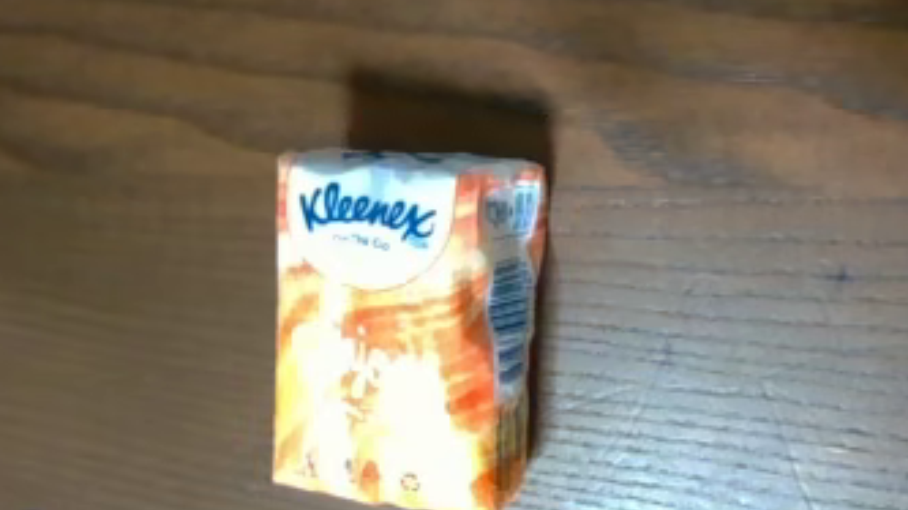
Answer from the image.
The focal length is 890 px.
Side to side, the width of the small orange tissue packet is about 52 mm.
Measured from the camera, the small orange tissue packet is 169 mm away.
